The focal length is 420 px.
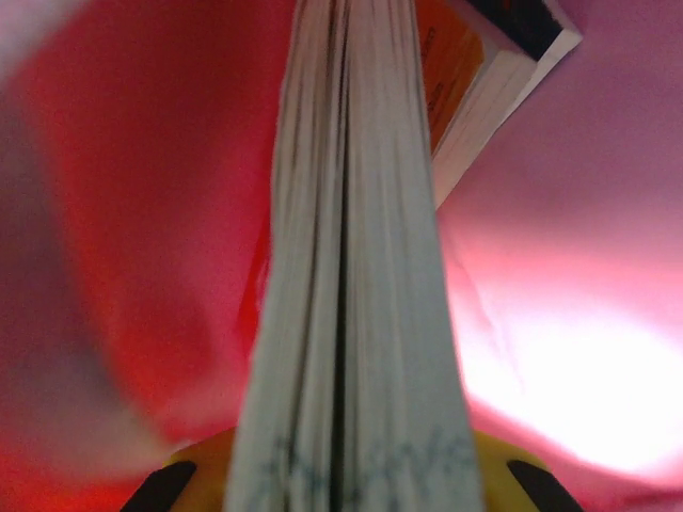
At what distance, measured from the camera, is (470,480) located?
5.7cm

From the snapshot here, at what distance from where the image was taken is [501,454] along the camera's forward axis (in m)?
0.07

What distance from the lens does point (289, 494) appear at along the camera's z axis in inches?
2.16

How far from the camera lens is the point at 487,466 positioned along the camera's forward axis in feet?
0.20

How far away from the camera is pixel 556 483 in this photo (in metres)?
0.06

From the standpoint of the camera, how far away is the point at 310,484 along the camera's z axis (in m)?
0.06

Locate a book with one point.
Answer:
(352, 277)
